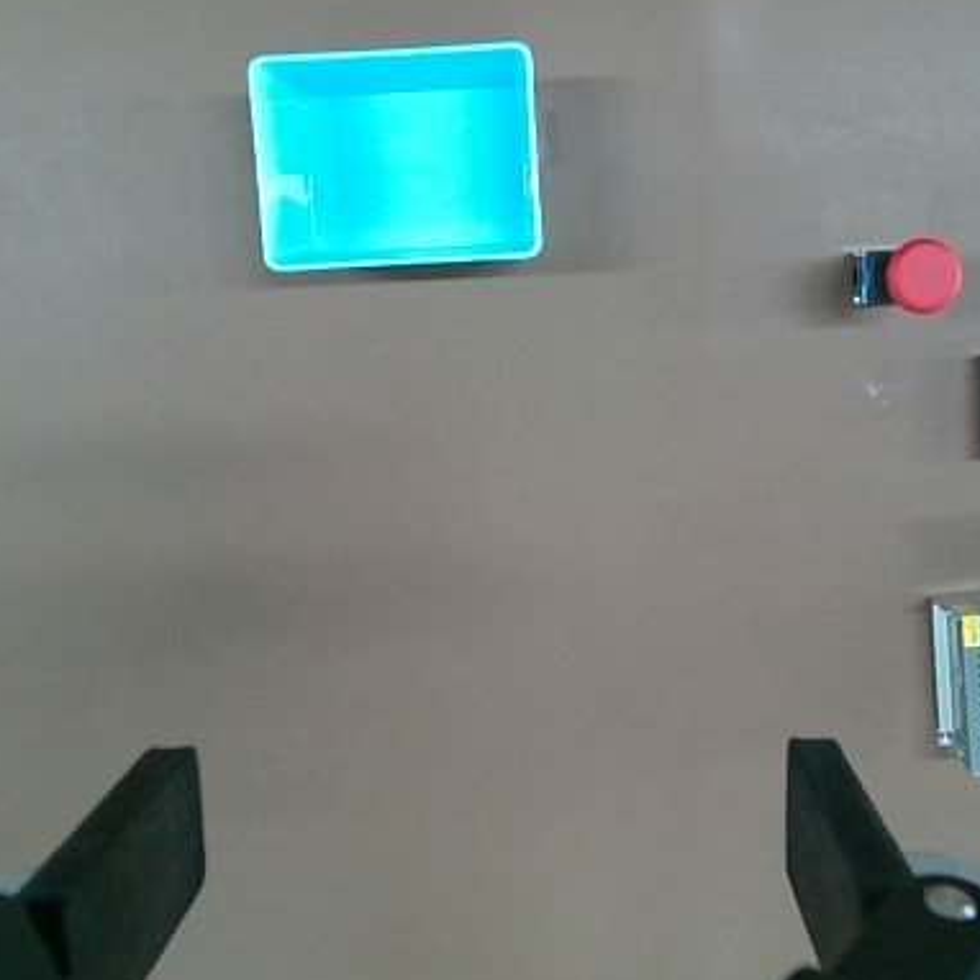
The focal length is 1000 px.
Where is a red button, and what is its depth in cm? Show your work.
Pixel: (927, 270)
Edge pixels: (923, 239), (923, 314)
Apparent span = 314 − 239 = 75 px
Actual span ≈ 3.8 cm
Distance from the camera = focal length × actual span / apparent span = 1000 × 3.8 / 75 = 50.7 cm
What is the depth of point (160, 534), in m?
0.599
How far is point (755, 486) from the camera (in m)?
0.595
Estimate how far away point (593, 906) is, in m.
0.627
